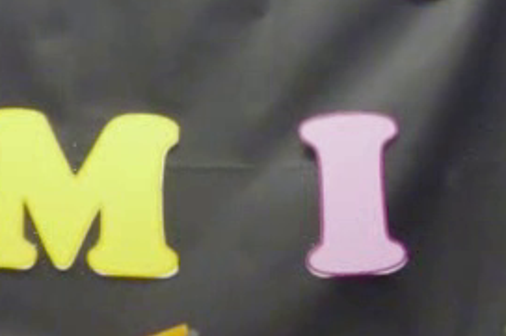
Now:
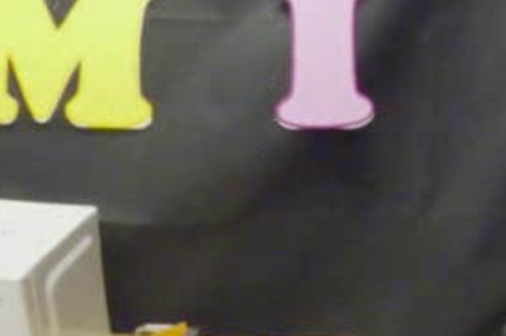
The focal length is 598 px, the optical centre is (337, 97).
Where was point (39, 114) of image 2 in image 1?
[60, 260]
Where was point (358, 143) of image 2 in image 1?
[389, 286]
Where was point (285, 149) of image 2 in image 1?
[316, 295]
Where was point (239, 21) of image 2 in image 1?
[263, 169]
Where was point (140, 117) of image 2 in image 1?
[166, 266]
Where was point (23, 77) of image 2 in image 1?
[40, 222]
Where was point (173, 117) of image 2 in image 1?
[201, 266]
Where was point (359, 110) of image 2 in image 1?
[391, 256]
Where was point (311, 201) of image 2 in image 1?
out of view
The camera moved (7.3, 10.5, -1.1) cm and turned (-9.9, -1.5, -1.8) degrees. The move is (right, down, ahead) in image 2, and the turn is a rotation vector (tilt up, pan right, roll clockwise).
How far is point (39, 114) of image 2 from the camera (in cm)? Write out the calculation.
Same point in image 1: (60, 260)
Lens distortion: too large to triangulate
Depth ≈ 97.2 cm
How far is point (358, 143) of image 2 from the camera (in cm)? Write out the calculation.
Same point in image 1: (389, 286)
Lens distortion: too large to triangulate
Depth ≈ 108.1 cm
